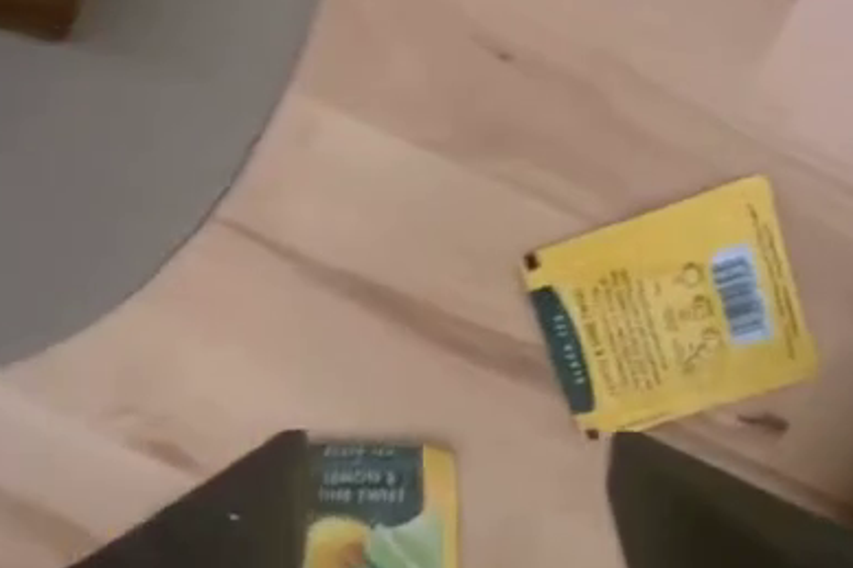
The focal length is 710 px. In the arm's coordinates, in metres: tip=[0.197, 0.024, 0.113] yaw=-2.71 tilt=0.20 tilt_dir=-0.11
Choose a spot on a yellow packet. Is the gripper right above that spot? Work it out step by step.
Yellow packet: pixel (665, 303)
Spot straight below the gripper: (500, 300)
Offset right in the image ~ 0.051 m
Offset up in the image ~ 0.001 m
Image right, in the arm's axes = (cos(yaw), sin(yaw)) = (cos(-2.71), sin(-2.71)) = (-0.908, -0.418)
Image up, in the arm's axes = (-sin(yaw), cos(yaw)) = (0.418, -0.908)
Move = offset right * image right + offset up * image up = 0.051 * (-0.908, -0.418) + 0.001 * (0.418, -0.908) = (-0.046, -0.022) m
Target = tip + move = (0.197, 0.024) + (-0.046, -0.022) = (0.151, 0.002) m
Distance to move = sqrt((-0.046)**2 + (-0.022)**2) = 0.051 m
Lined up (within 0.02 m)? 0.051 >= 0.02, so no
